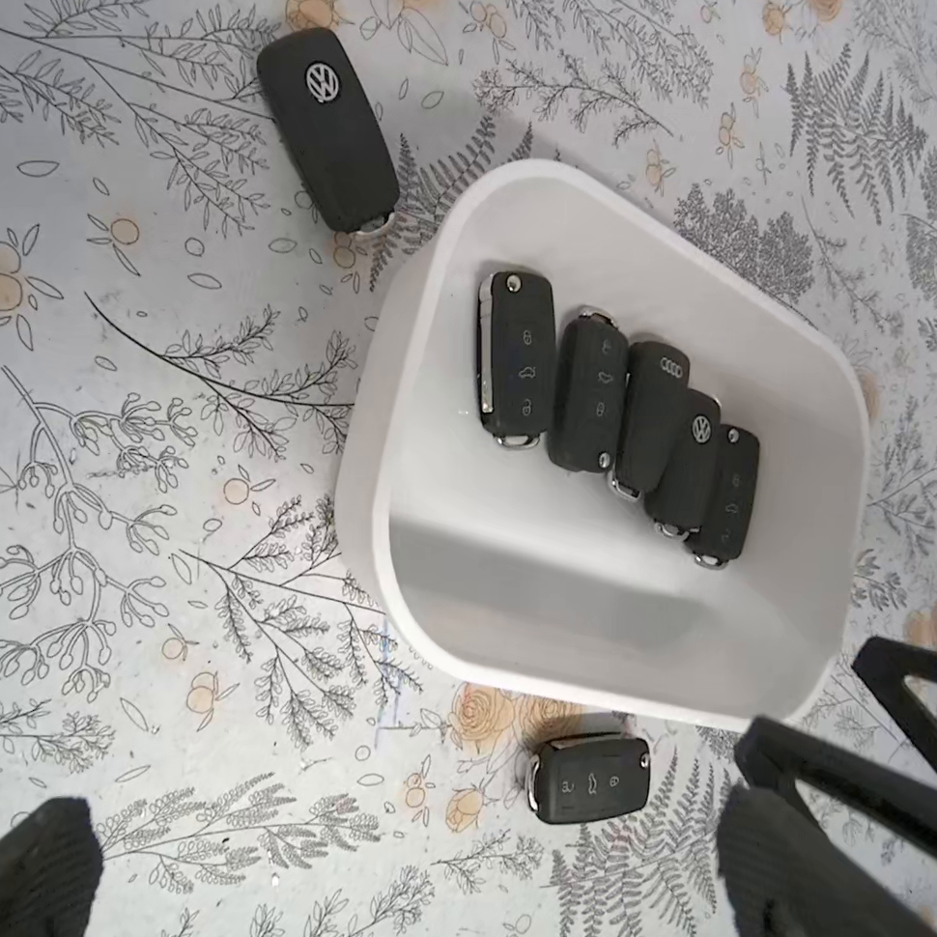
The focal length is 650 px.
claw alignment to the VW key = left: 2 centimeters, up: 8 centimeters
fingertips to the VW key along approach axis = 19 centimeters
